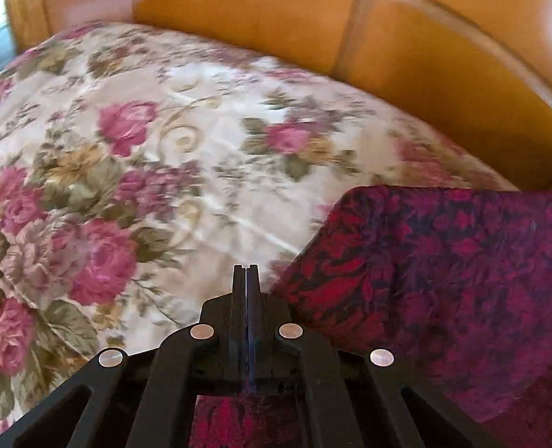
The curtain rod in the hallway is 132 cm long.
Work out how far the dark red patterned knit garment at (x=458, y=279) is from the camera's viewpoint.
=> 17.8 centimetres
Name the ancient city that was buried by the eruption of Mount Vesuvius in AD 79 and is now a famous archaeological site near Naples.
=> The city was Pompeii.
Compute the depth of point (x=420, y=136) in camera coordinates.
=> 27.7 centimetres
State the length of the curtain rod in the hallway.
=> 132 cm
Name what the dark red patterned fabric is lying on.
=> A floral-patterned fabric
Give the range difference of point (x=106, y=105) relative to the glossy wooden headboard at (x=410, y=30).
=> -4.5 centimetres
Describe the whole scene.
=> A dark red patterned fabric lies bunched up on a white fabric printed with pink roses and green leaves. A glossy orange-brown wooden surface runs along the top. Black gripper fingers with round metal fasteners reach in from the bottom edge.
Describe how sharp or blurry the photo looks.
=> The photo is somewhat soft, with slight blur, especially toward the right side.
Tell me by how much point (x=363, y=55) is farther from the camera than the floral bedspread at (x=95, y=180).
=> 14.0 centimetres
